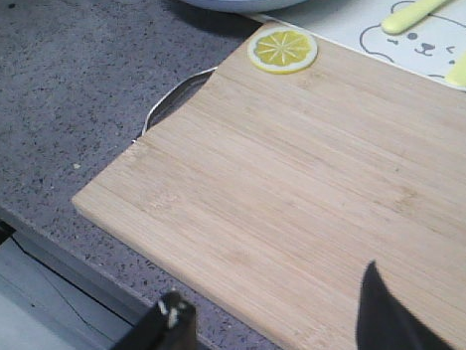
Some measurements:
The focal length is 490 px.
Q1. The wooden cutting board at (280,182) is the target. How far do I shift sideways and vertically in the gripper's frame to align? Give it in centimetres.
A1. It's 0.7 cm right and 4.1 cm down in the gripper's frame.

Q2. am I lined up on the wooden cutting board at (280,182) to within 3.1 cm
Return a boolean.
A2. False

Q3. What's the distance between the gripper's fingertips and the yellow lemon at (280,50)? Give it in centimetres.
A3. Looks like 32.8 cm.

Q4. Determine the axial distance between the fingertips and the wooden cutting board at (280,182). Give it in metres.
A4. Around 0.215 m forward.

